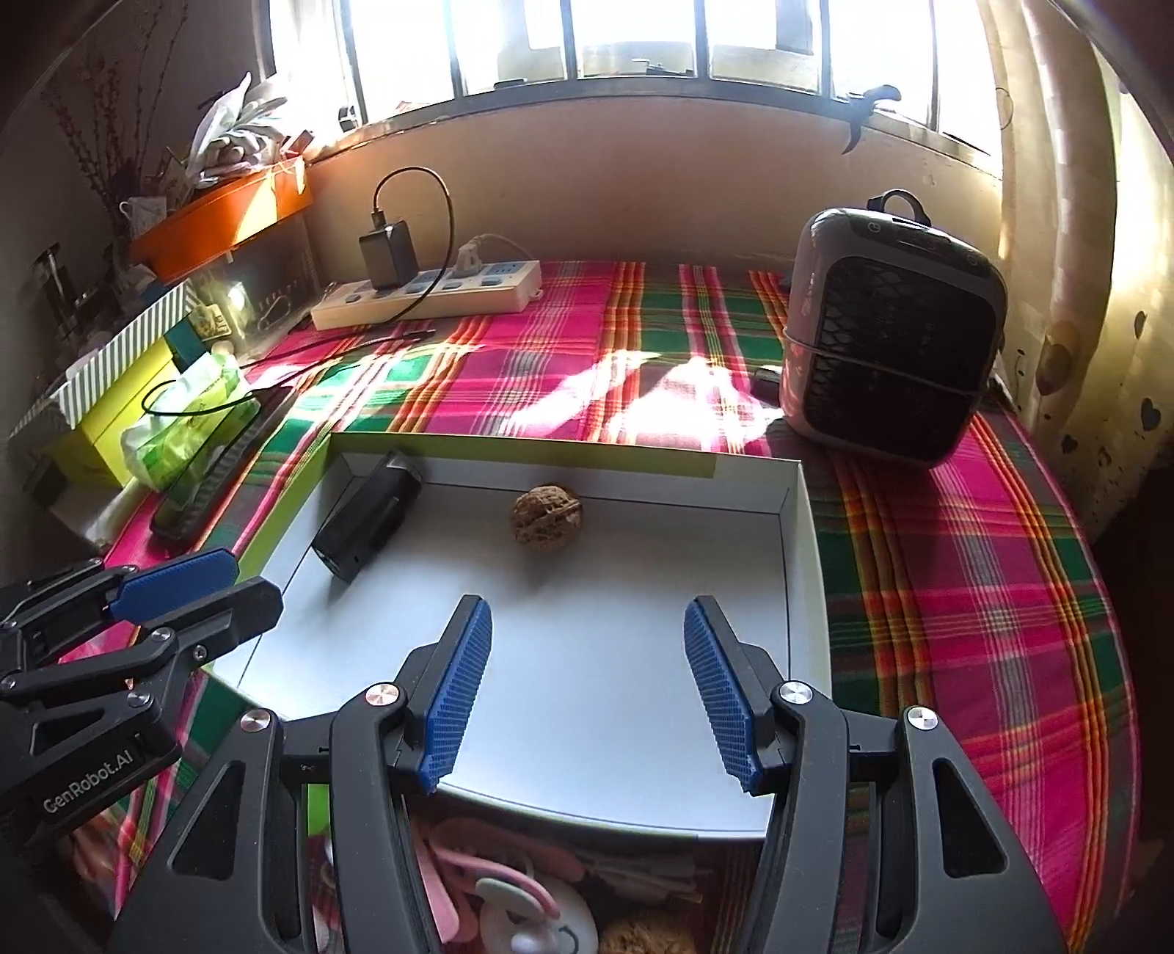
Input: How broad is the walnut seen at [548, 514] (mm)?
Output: Roughly 29 millimetres.
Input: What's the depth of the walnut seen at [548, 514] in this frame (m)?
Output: I'd estimate 0.181 metres.
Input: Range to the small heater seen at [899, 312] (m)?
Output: 0.156 metres from the camera.
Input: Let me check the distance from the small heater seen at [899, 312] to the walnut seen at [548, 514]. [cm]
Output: I'd say 18.3 centimetres.
